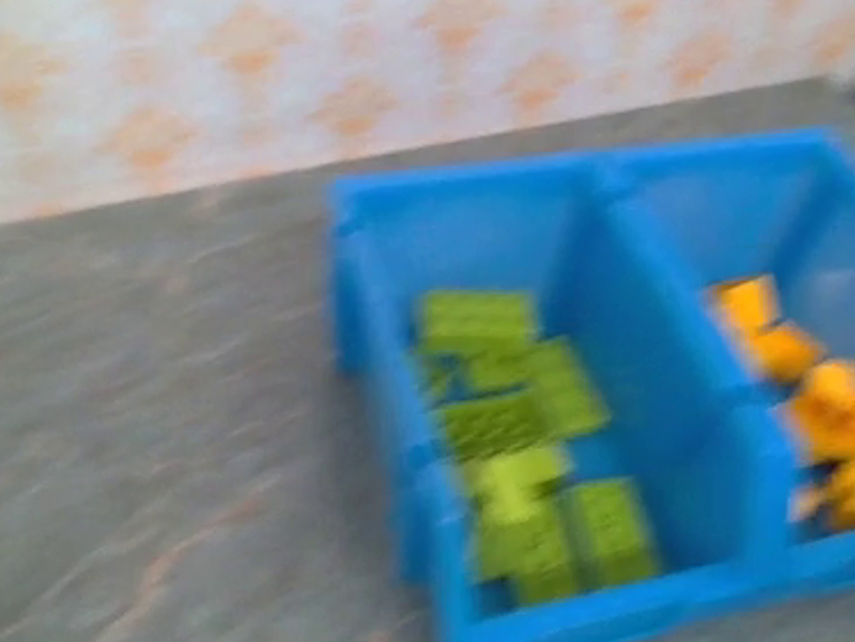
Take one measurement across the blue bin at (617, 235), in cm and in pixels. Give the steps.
Real size ≈ 24.6 cm
Opposite edges: (638, 150), (754, 602)
Size in pixels = √((754 − 638)² + (602 − 150)²) = 467 px
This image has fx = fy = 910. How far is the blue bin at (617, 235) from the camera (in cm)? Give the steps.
Distance = focal length × real size / size in pixels = 910 × 24.6 / 467 = 47.9 cm
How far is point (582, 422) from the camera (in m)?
0.507
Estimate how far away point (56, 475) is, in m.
0.470
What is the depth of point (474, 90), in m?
0.654
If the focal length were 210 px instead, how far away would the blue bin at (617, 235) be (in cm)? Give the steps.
Distance = focal length × real size / size in pixels = 210 × 24.6 / 467 = 11.1 cm
